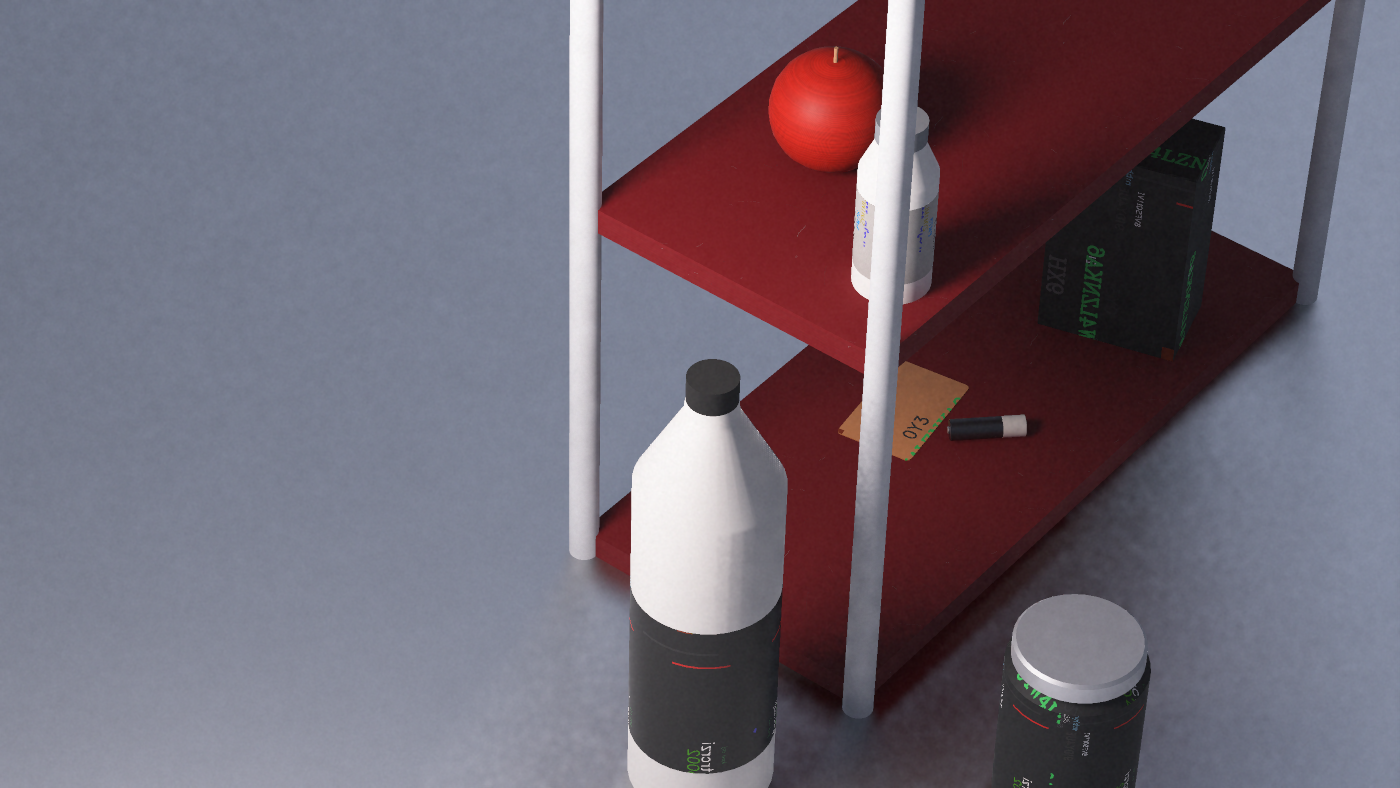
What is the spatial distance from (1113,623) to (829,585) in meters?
0.242

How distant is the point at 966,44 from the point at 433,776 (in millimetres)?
559

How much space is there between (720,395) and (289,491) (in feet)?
1.578

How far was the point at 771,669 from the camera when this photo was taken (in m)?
2.330

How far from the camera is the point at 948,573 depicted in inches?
99.15

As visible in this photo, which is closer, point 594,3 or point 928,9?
point 594,3

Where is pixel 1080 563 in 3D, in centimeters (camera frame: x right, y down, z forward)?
(24.2, 10.8, 255.3)

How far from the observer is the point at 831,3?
300.2 cm

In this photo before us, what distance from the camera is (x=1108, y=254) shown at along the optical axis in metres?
2.640

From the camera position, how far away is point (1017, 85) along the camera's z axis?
2463 mm

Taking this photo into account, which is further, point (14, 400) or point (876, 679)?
point (14, 400)

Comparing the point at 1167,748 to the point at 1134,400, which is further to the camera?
the point at 1134,400

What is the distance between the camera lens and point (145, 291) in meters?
2.734

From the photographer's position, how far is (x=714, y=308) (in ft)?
8.969

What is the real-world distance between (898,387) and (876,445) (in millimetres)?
354

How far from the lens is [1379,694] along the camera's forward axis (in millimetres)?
2472

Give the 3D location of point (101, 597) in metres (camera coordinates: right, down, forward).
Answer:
(-0.374, 0.127, 2.510)
